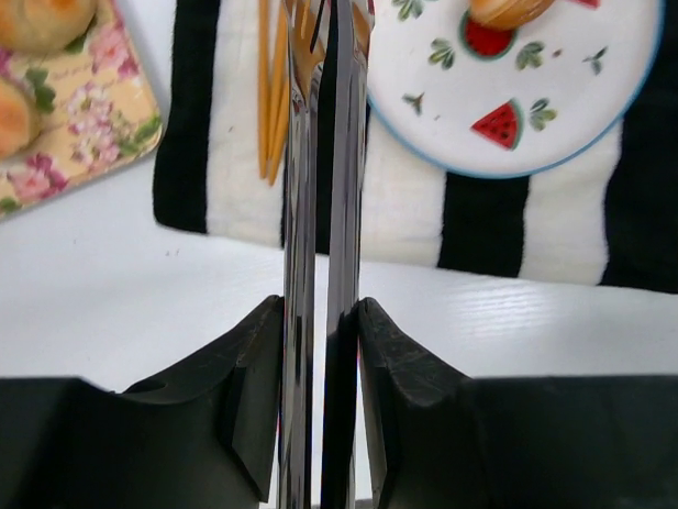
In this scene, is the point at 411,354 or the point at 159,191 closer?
the point at 411,354

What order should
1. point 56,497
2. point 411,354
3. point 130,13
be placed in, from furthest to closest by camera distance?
point 130,13 → point 411,354 → point 56,497

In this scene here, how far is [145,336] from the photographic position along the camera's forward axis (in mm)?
364

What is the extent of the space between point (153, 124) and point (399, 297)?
236 millimetres

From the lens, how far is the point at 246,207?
1.105 feet

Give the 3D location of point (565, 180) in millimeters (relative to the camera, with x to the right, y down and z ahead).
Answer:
(164, -53, 310)

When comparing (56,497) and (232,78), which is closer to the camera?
(56,497)

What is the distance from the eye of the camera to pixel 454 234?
32.2cm

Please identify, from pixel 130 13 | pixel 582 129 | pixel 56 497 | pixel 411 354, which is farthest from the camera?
pixel 130 13

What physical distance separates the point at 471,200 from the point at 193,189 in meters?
0.212

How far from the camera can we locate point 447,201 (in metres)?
0.320

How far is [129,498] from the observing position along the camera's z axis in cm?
4.3

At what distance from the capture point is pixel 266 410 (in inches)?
3.84

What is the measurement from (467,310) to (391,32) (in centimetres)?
21.5

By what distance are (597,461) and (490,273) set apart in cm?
31.3

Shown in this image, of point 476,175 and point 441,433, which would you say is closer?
point 441,433

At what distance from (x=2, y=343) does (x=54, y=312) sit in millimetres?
59

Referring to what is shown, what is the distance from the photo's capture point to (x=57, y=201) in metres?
0.354

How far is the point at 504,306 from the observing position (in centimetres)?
33.5

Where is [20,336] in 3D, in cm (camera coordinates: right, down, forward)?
(-28.0, 7.2, 37.3)

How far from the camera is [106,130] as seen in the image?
34.1 centimetres

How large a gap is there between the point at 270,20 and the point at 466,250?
0.223 meters

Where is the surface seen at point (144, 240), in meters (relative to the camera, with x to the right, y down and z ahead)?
(-0.160, -0.012, 0.353)
